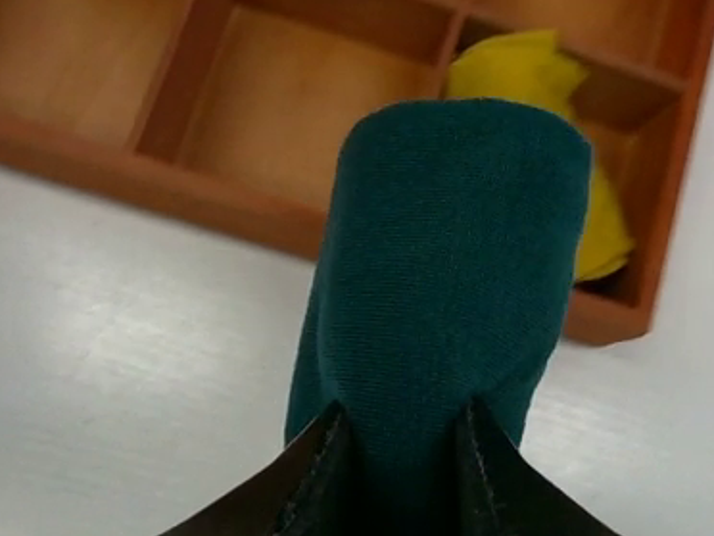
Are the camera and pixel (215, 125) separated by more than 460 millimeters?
No.
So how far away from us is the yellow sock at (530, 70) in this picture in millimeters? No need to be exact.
About 246 millimeters.
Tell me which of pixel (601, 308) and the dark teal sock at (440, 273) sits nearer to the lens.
That's the dark teal sock at (440, 273).
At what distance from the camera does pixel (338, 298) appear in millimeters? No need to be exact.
135 millimeters or so.
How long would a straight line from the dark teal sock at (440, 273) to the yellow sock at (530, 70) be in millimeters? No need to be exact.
roughly 139 millimeters
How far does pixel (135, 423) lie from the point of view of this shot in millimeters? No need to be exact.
Looks like 268 millimeters.
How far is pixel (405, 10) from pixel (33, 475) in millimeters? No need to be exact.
Around 206 millimeters, point to point.
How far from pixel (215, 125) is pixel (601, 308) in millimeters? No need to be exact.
My estimate is 155 millimeters.
